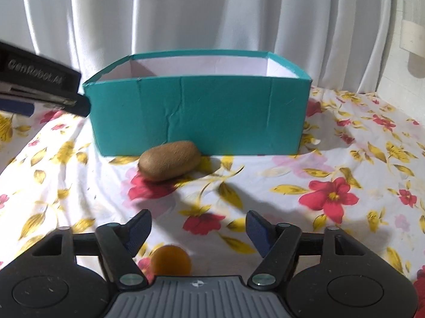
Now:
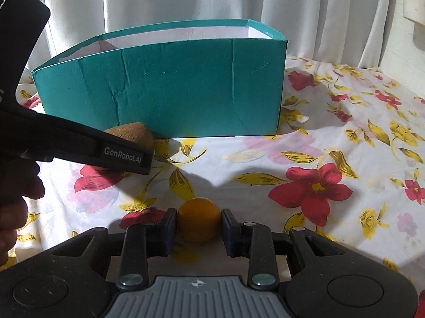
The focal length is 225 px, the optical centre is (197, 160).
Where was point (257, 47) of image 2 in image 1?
[289, 85]
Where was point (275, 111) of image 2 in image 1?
[298, 137]
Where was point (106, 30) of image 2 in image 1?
[134, 50]
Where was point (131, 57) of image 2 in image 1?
[187, 85]
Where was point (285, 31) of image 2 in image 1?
[295, 61]
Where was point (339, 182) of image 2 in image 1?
[348, 191]
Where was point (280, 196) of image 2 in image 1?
[307, 202]
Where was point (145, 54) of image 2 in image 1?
[201, 84]
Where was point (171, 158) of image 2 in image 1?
[216, 173]
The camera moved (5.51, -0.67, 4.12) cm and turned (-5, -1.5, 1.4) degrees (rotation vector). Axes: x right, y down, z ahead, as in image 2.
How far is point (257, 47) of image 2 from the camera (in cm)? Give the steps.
In image 1: (289, 85)
Lens distortion: too large to triangulate
Depth by eye ≈ 17.9 cm
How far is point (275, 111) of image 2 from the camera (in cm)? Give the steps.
In image 1: (298, 137)
Lens distortion: too large to triangulate
Depth by eye ≈ 22.4 cm
